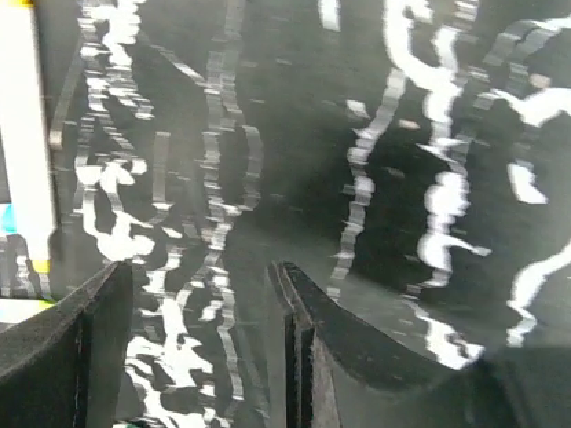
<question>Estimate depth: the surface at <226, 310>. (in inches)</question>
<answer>Roughly 7.7 inches.</answer>
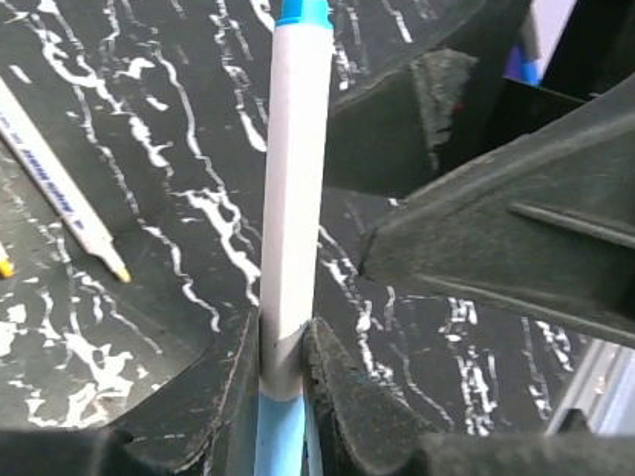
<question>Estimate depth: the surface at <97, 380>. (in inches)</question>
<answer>Roughly 10.3 inches.</answer>
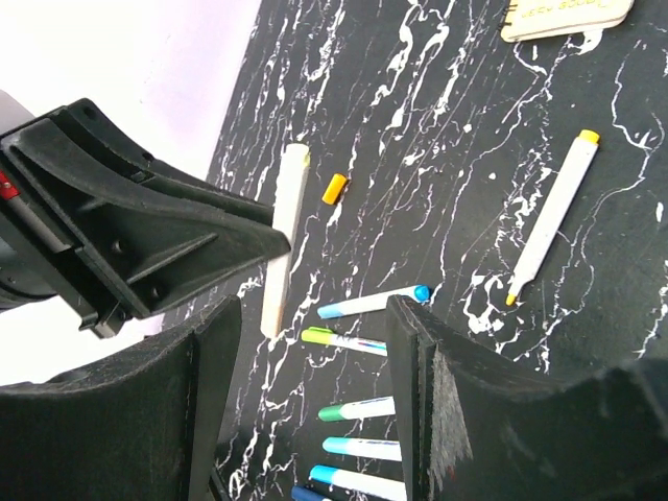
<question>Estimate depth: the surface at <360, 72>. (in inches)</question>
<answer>Roughly 16.9 inches.</answer>
